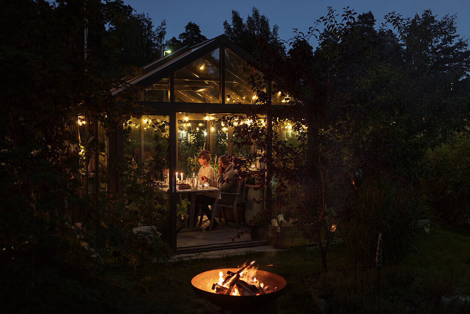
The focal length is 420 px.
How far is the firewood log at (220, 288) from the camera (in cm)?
352.9
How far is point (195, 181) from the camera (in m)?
7.699
